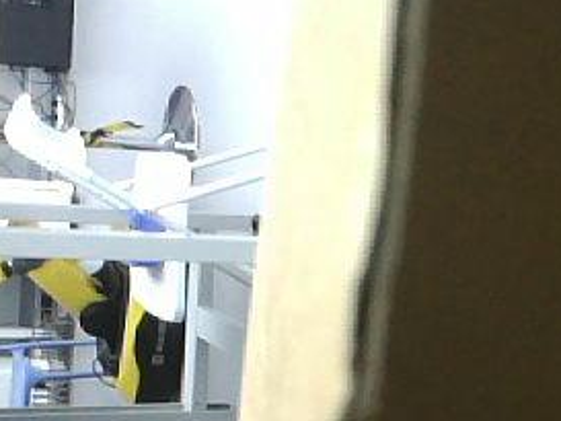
[request] Tell me the distance from the viewpoint to the spot at pixel (x=218, y=11). In meters, please. Reply in plain English.
[reply] Relative to the camera, the spot at pixel (x=218, y=11) sits at a depth of 3.33 m.
[request] I'd like to know which is nearer the camera: the spot at pixel (x=159, y=105) or the spot at pixel (x=233, y=54). Reply in plain English.
[reply] Of the spot at pixel (x=159, y=105) and the spot at pixel (x=233, y=54), nearest the camera position is the spot at pixel (x=233, y=54).
[request] Which is further off, the spot at pixel (x=142, y=183) or the spot at pixel (x=31, y=42)? Reply in plain English.
[reply] Of the spot at pixel (x=142, y=183) and the spot at pixel (x=31, y=42), the one with the larger depth is the spot at pixel (x=31, y=42).
[request] Hey, which is nearer the camera, the spot at pixel (x=111, y=200) or the spot at pixel (x=163, y=54)? Reply in plain English.
[reply] In the depth comparison of the spot at pixel (x=111, y=200) and the spot at pixel (x=163, y=54), the closer one is the spot at pixel (x=111, y=200).
